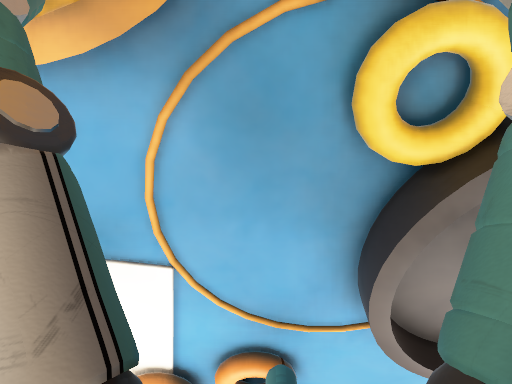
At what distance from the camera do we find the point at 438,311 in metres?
0.191

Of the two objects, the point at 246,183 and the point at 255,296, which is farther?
the point at 255,296

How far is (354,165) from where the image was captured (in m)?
0.145

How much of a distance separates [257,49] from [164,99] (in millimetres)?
42

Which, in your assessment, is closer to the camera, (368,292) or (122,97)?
(122,97)

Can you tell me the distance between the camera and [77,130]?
5.42 inches

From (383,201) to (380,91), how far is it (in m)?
0.062

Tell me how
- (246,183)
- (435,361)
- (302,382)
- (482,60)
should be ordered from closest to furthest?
1. (482,60)
2. (246,183)
3. (435,361)
4. (302,382)

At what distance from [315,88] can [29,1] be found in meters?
0.093

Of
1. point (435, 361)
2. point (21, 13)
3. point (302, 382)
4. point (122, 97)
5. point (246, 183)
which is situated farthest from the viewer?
point (302, 382)

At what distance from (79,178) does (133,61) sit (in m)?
0.063

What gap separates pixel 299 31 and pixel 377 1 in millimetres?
28

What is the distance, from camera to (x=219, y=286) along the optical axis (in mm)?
190

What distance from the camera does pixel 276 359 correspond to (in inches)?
8.67

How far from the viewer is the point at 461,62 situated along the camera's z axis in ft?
0.397

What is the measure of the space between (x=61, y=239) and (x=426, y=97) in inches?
5.29

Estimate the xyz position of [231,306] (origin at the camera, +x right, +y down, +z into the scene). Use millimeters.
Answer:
(-15, 71, 198)

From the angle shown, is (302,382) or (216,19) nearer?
(216,19)

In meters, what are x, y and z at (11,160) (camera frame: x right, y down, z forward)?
(-0.036, -0.005, 0.047)

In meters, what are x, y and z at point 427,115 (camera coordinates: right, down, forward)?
(0.071, -0.032, 0.132)

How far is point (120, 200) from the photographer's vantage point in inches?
6.19

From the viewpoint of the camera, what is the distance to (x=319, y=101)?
0.426 feet

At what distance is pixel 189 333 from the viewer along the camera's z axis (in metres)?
0.216
